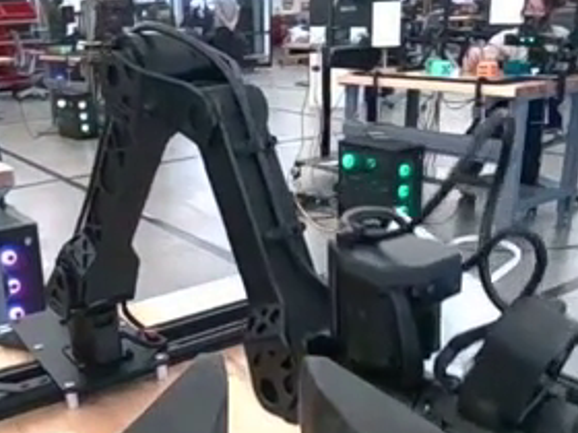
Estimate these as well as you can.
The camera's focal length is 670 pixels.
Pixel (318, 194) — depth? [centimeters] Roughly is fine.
420 cm.
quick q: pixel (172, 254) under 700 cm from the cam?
Yep.
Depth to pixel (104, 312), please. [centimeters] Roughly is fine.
70 cm.
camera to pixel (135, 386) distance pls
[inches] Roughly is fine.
28 in.
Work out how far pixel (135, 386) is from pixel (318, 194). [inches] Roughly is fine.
138 in.
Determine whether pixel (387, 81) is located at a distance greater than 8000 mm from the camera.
Nope.
